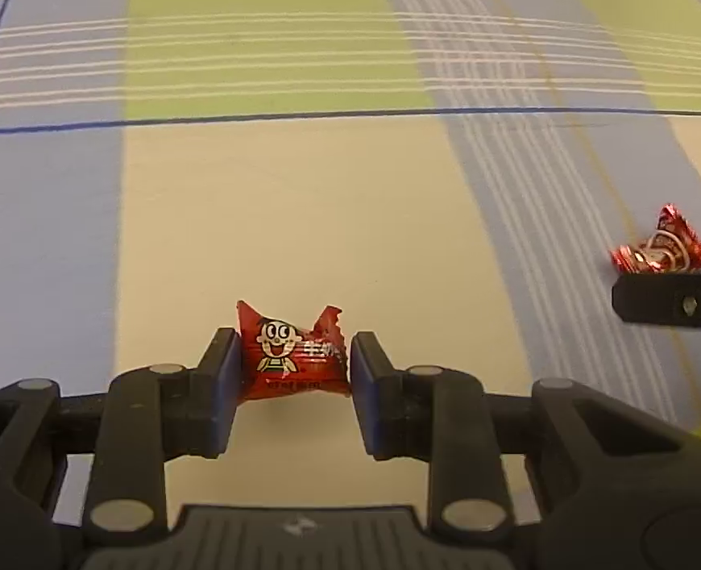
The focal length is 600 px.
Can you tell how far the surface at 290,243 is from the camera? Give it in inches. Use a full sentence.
The surface at 290,243 is at a depth of 9.1 in.

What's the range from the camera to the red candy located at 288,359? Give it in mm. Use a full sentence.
The z-distance from the camera to the red candy located at 288,359 is 152 mm.

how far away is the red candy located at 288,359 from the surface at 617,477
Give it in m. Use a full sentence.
The Euclidean distance from the surface at 617,477 to the red candy located at 288,359 measures 0.096 m.

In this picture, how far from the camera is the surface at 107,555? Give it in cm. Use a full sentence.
From the viewpoint of this photo, the surface at 107,555 is 5.6 cm away.

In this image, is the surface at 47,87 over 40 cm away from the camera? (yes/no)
no

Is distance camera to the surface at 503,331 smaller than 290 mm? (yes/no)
yes

